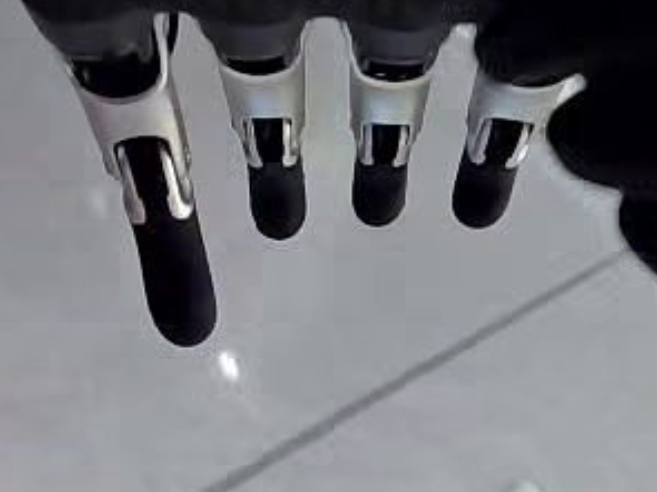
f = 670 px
- what is distance of the spot at <413, 392> to the camera
- 806 millimeters.
- camera to the spot at <442, 441> distance pls
- 774 millimeters.
- Find which of the spot at <321, 490> and the spot at <517, 390> lies farther from the camera.
- The spot at <517, 390>.
- What's the range from the camera to the spot at <506, 397>?
- 844 millimeters.
- How much extra depth does the spot at <626, 388> have over the spot at <18, 310>?
- 203 millimeters.
